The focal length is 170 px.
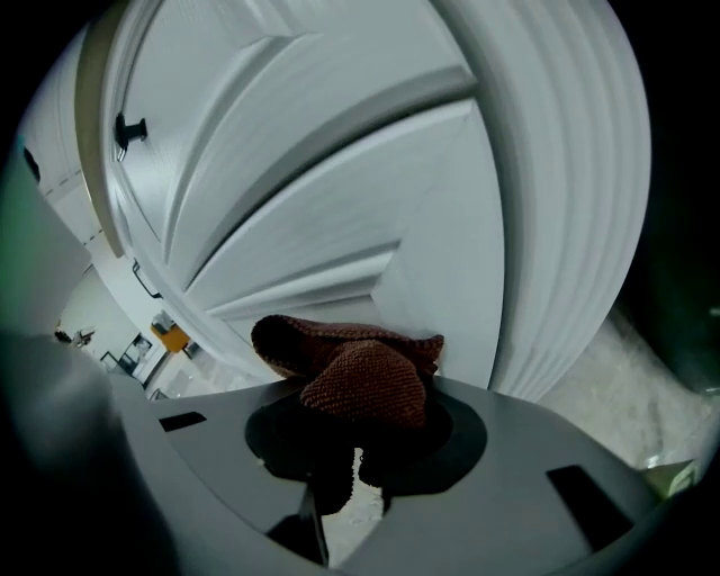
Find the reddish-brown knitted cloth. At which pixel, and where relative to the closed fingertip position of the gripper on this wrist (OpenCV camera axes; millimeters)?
(361, 378), offset (6, -15, -42)

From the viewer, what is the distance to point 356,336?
0.078 meters

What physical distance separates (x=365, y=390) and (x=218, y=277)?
10.7 centimetres

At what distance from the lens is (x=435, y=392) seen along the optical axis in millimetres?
69

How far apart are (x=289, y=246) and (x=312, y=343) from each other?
4.9 centimetres

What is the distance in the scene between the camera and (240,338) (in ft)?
0.538

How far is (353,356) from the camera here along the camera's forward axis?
0.227ft

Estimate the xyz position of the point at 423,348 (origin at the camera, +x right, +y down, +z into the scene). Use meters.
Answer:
(0.030, 0.032, 0.080)

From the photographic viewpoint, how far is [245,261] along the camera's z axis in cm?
7.1

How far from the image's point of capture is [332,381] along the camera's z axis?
63mm

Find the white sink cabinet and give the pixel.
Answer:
[336, 190]

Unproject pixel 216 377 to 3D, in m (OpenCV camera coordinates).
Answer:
(-0.906, 0.567, 0.774)

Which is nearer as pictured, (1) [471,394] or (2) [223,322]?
(1) [471,394]

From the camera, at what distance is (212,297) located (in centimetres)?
11.4

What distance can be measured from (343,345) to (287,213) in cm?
6.1

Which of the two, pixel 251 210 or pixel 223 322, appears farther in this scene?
pixel 223 322

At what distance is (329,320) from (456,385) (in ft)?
0.240

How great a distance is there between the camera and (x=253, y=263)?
70 millimetres

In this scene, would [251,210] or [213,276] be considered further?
[213,276]
